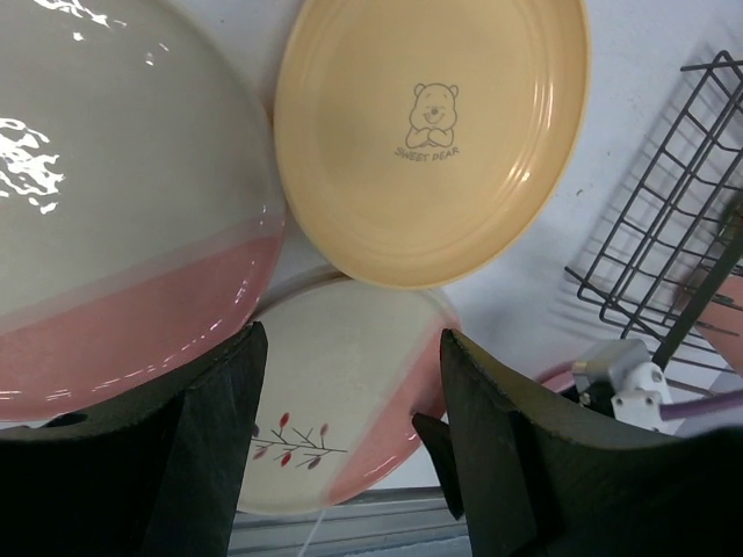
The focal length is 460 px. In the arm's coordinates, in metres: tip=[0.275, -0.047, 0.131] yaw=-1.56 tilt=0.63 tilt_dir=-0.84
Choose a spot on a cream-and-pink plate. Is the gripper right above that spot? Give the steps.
Cream-and-pink plate: at (352, 368)
Going straight down, the gripper lands at: (252, 221)
Error right in the image ≈ 0.060 m
Error up in the image ≈ -0.125 m
Image right, in the arm's axes = (cos(yaw), sin(yaw)) = (cos(-1.56), sin(-1.56)) = (0.011, -1.000)
Image up, in the arm's axes = (-sin(yaw), cos(yaw)) = (1.000, 0.011)
Move = error right * image right + error up * image up = 0.060 * (0.011, -1.000) + (-0.125) * (1.000, 0.011) = (-0.124, -0.061) m
Goal = tip + move = (0.275, -0.047) + (-0.124, -0.061) = (0.151, -0.108) m
Length of the move = sqrt((-0.124)^2 + (-0.061)^2) = 0.138 m
Lined up (within 0.02 m)? 0.138 >= 0.02, so no
